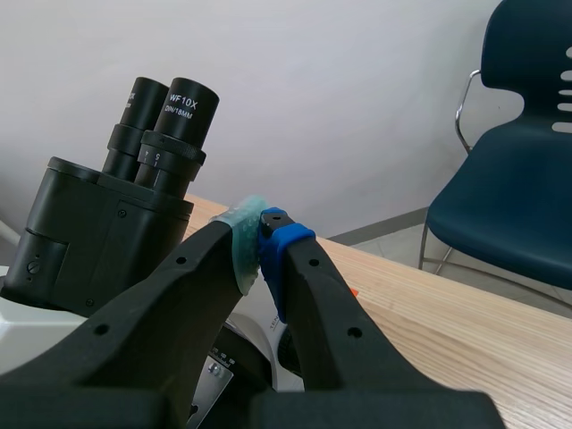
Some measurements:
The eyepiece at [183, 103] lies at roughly 18.5 centimeters from the camera.
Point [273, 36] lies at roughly 90.6 centimeters from the camera.
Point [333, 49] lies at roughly 94.3 centimeters from the camera.
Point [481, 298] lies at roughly 42.3 centimeters from the camera.
